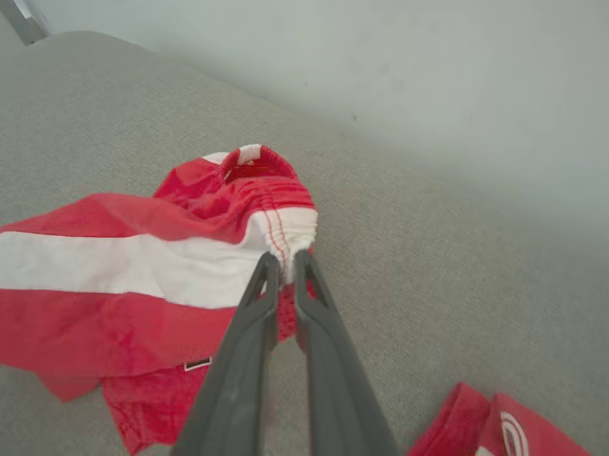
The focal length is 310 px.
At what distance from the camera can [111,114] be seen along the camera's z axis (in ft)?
1.101

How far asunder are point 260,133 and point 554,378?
322 millimetres

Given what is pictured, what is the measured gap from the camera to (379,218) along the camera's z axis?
277 millimetres

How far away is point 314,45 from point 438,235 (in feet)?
1.047

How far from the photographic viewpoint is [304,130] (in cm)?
34.2

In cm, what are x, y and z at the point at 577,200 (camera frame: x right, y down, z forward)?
(33.1, -3.3, 37.4)

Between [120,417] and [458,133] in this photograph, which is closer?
[120,417]

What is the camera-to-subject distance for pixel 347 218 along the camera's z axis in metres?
0.273

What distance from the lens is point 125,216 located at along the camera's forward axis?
181 millimetres

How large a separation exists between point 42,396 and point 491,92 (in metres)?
0.488

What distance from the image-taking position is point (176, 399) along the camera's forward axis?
7.04 inches

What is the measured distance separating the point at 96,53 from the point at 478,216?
1.700ft

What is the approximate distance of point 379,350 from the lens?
0.704ft

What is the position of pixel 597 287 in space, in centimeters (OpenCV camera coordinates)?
(24.3, 4.9, 25.5)

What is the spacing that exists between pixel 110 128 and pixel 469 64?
392mm

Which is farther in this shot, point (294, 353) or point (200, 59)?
point (200, 59)

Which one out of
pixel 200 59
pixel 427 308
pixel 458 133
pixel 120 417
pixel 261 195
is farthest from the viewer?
pixel 200 59

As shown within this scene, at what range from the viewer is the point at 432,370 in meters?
0.209

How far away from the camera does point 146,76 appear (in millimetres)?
382

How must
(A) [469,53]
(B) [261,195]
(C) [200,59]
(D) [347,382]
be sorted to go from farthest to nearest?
(C) [200,59] → (A) [469,53] → (B) [261,195] → (D) [347,382]

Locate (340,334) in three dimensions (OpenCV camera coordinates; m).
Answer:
(0.008, 0.024, 0.070)

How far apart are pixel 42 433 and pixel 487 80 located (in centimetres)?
49.5

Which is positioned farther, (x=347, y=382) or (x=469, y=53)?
(x=469, y=53)
